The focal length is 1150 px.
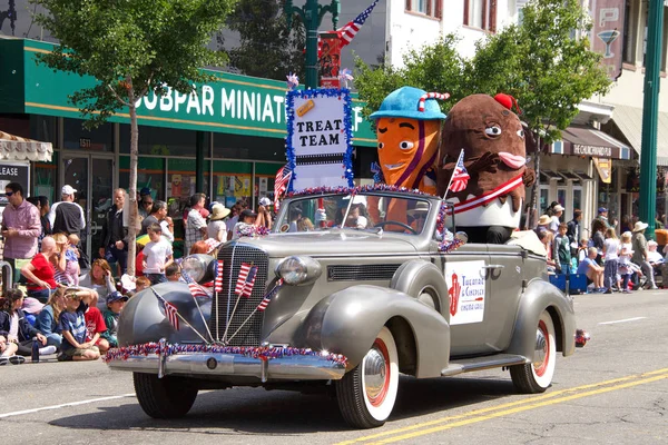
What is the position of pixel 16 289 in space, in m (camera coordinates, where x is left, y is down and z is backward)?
(3.90, 0.83, -14.16)

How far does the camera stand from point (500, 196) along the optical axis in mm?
13070

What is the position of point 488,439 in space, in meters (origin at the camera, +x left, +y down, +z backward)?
(-1.09, 1.55, -8.20)

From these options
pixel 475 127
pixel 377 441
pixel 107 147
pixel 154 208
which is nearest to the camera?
pixel 377 441

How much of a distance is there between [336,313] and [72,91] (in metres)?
13.5

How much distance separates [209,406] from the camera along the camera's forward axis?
984cm

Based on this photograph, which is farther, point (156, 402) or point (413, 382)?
point (413, 382)

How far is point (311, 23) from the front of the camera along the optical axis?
17.5 metres

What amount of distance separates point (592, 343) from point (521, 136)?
131 inches

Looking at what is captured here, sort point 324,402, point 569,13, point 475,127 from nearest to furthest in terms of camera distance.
point 324,402, point 475,127, point 569,13

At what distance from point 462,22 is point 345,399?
2775cm

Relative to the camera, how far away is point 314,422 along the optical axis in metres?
8.85

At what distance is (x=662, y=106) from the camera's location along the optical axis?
1780 inches

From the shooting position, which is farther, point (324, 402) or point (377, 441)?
point (324, 402)

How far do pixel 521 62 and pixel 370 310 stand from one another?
2217cm

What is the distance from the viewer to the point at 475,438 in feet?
27.0

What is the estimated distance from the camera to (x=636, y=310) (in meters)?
21.3

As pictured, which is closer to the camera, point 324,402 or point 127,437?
point 127,437

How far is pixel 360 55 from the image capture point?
3172cm

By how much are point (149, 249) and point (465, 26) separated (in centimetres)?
2019

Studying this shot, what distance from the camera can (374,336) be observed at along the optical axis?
8.22 meters

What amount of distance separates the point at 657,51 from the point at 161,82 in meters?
16.5

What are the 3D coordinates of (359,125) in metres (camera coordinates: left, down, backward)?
(-0.61, -2.39, -28.33)
